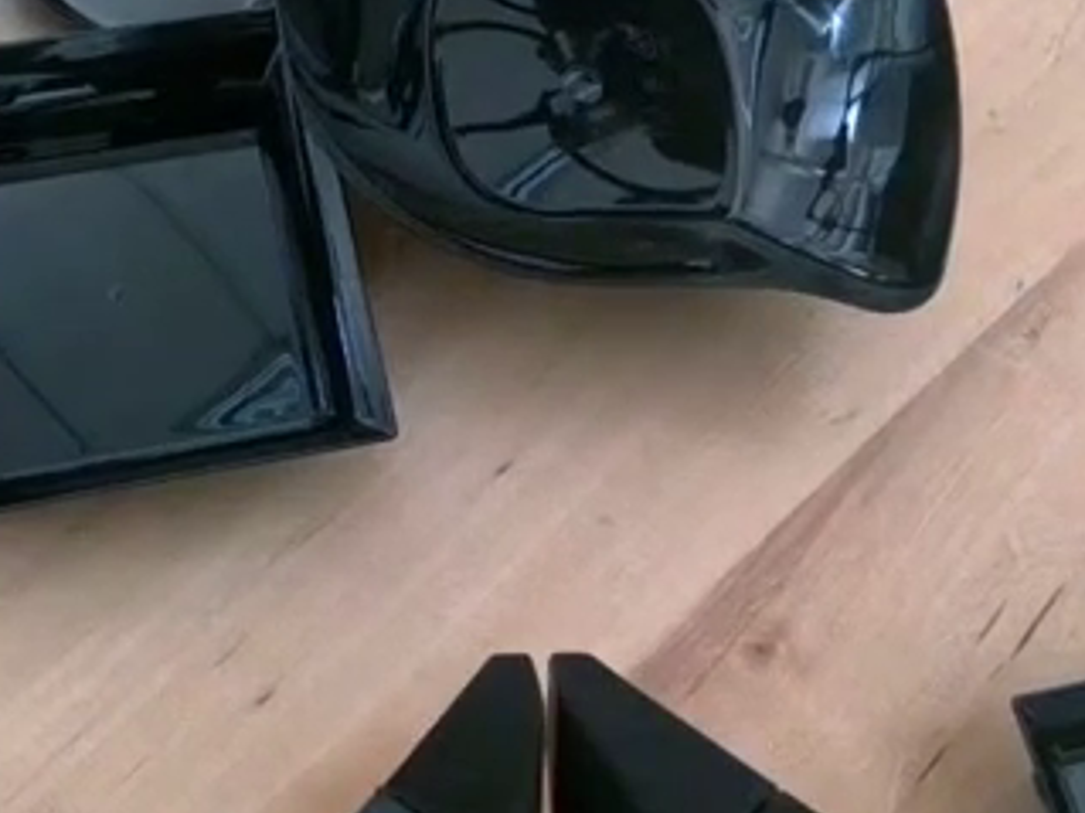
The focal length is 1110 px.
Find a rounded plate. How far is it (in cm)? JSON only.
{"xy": [627, 69], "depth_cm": 15.9}
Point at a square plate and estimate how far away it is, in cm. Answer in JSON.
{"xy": [103, 273], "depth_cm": 14.6}
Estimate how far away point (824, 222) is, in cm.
13.6
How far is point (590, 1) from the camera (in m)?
0.16
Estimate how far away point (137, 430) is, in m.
0.14
